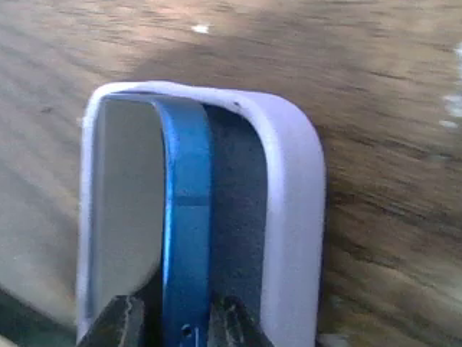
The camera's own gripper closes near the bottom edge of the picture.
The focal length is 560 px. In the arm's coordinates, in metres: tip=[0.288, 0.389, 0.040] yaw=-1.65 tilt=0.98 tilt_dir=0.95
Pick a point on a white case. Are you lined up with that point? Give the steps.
White case: pixel (284, 215)
Where the gripper would land if lowered straight down: (282, 301)
Offset right in the image ≈ 0.016 m
Offset up in the image ≈ 0.021 m
Image right, in the arm's axes = (cos(yaw), sin(yaw)) = (cos(-1.65), sin(-1.65)) = (-0.079, -0.997)
Image up, in the arm's axes = (-sin(yaw), cos(yaw)) = (0.997, -0.079)
Move = offset right × image right + offset up × image up = 0.016 × (-0.079, -0.997) + 0.021 × (0.997, -0.079) = (0.020, -0.018) m
New position = tip + move = (0.288, 0.389) + (0.020, -0.018) = (0.308, 0.371) m
Length of the move = √(0.020² + (-0.018)²) = 0.027 m
Lined up (within 0.02 m)? 0.027 ≥ 0.02, so no
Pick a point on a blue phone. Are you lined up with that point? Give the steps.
Blue phone: pixel (184, 200)
Where the gripper would land if lowered straight down: (282, 301)
Offset right in the image ≈ 0.011 m, ignoring height (the point only appears left of the landing spot because of the viewpoint)
Offset up in the image ≈ 0.024 m
Image right, in the arm's axes = (cos(yaw), sin(yaw)) = (cos(-1.65), sin(-1.65)) = (-0.079, -0.997)
Image up, in the arm's axes = (-sin(yaw), cos(yaw)) = (0.997, -0.079)
Move = offset right × image right + offset up × image up = 0.011 × (-0.079, -0.997) + 0.024 × (0.997, -0.079) = (0.023, -0.013) m
New position = tip + move = (0.288, 0.389) + (0.023, -0.013) = (0.311, 0.376) m
Length of the move = √(0.023² + (-0.013)²) = 0.026 m
Lined up (within 0.02 m)? 0.026 ≥ 0.02, so no
